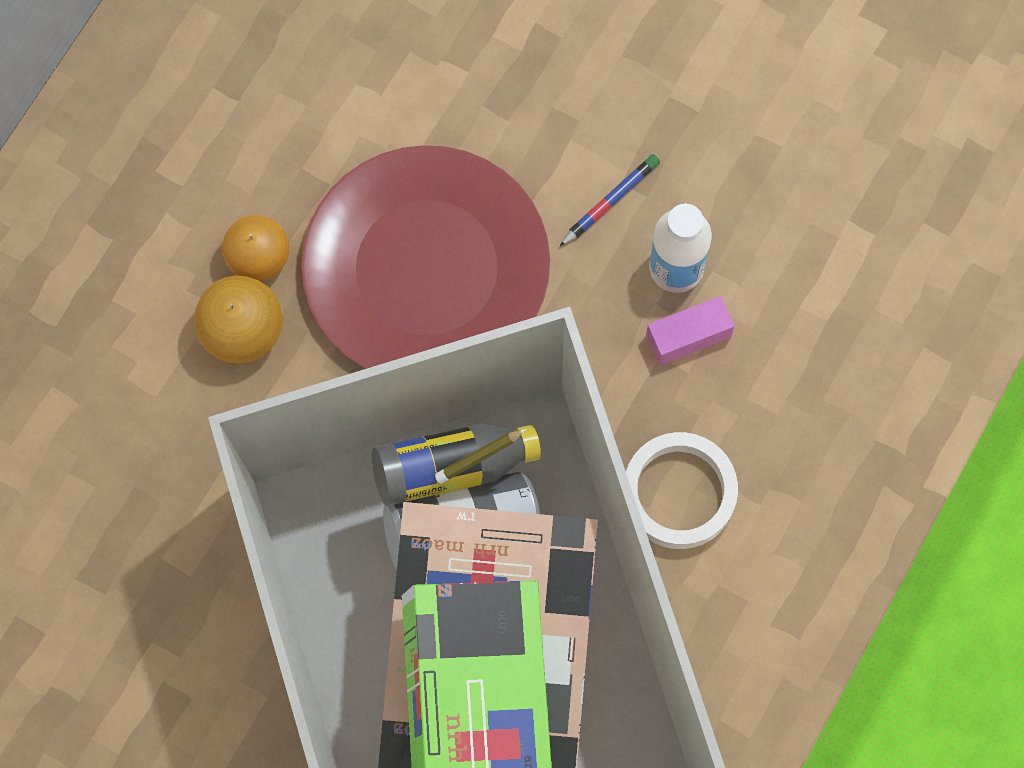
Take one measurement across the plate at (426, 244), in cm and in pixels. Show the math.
True span ≈ 22.0 cm
Edge pixels: (303, 282), (537, 211)
Span in pixels = sqrt((537 - 303)^2 + (282 - 211)^2) = 245 px
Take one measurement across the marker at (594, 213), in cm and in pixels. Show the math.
True span ≈ 12.1 cm
Edge pixels: (560, 245), (657, 157)
Span in pixels = sqrt((657 - 560)^2 + (245 - 157)^2) = 131 px
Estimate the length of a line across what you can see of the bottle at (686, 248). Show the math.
True span ≈ 4.8 cm
Edge pixels: (652, 243), (707, 252)
Span in pixels = sqrt((707 - 652)^2 + (252 - 243)^2) = 56 px
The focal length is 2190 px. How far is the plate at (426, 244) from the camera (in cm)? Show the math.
Distance = focal length * true span / span in pixels = 2190 * 22.0 / 245 = 196.7 cm
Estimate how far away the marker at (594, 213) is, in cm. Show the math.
Distance = focal length * true span / span in pixels = 2190 * 12.1 / 131 = 202.3 cm
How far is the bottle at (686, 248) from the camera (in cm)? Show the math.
Distance = focal length * true span / span in pixels = 2190 * 4.8 / 56 = 187.7 cm
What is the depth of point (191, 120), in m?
2.028
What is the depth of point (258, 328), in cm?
190.9
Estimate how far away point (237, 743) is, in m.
1.880
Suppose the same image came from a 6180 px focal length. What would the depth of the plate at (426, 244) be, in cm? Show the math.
Distance = focal length * true span / span in pixels = 6180 * 22.0 / 245 = 554.9 cm
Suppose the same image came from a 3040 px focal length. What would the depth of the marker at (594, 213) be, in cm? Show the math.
Distance = focal length * true span / span in pixels = 3040 * 12.1 / 131 = 280.8 cm
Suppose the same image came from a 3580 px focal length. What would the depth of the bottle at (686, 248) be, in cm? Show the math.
Distance = focal length * true span / span in pixels = 3580 * 4.8 / 56 = 306.9 cm
